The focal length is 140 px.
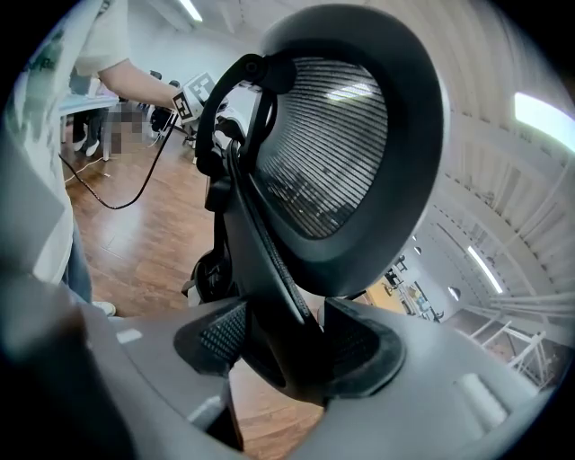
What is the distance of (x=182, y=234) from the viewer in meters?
1.092

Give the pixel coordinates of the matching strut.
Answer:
[269,261]

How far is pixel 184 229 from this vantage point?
113.6 centimetres

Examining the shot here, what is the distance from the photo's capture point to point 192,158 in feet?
6.911

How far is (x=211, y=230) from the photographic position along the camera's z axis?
1.362 metres
